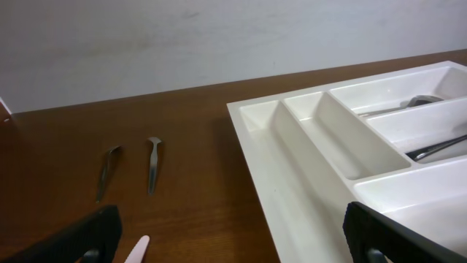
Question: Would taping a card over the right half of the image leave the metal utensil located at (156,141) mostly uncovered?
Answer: yes

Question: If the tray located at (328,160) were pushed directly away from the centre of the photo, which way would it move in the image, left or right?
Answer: right

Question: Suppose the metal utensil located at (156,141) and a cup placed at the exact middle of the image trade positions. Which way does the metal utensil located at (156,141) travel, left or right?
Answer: right

